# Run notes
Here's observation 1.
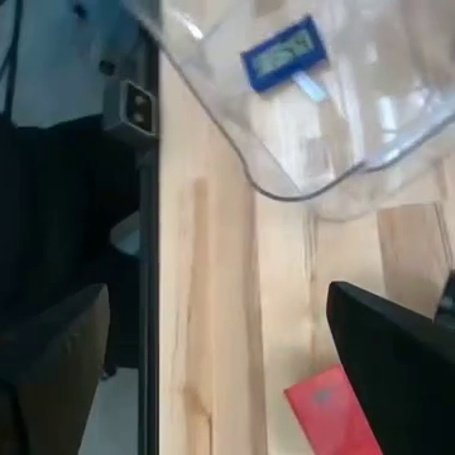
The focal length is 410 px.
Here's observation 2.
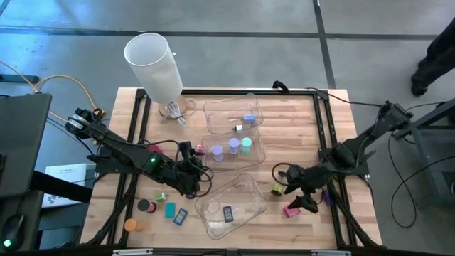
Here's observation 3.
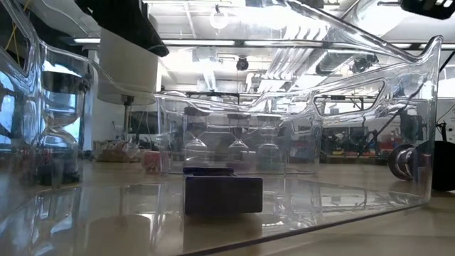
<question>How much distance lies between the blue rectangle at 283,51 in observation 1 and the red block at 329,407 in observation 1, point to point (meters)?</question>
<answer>About 0.261 m.</answer>
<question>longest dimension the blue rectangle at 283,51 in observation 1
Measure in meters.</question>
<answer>Maybe 0.062 m.</answer>
